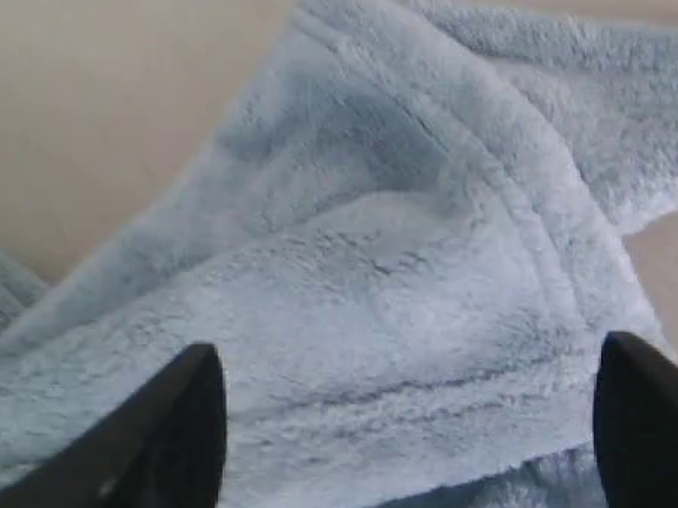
How far must the fingertips go to be at the towel near (426,254)? Round it.
6 cm.
